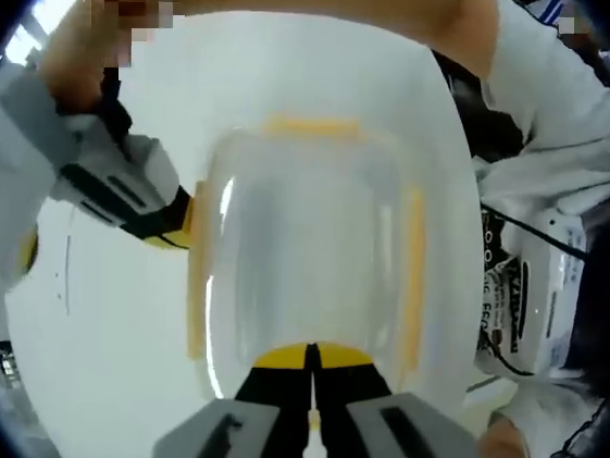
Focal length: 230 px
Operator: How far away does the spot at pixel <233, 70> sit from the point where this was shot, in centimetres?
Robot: around 24.8 cm
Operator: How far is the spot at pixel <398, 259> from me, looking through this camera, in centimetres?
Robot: around 20.7 cm
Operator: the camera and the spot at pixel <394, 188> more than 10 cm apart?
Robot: yes
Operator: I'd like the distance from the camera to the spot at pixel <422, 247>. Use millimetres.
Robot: around 209 mm
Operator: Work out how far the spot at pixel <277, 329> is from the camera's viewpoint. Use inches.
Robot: around 7.6 in
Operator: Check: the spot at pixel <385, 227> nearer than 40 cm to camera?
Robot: yes
